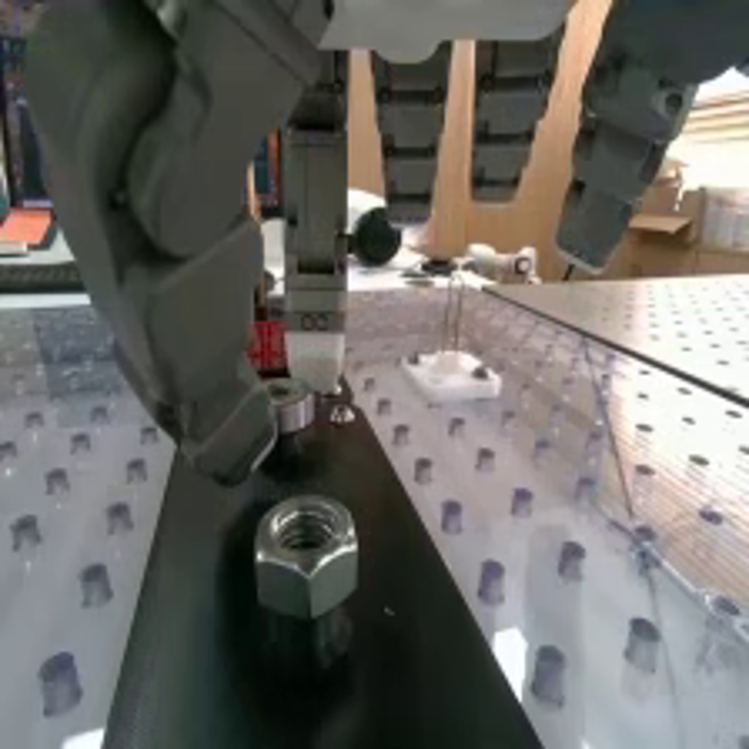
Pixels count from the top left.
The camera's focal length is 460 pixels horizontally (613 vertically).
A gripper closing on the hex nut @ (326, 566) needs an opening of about 1.8 cm.
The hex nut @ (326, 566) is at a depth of 7.9 cm.
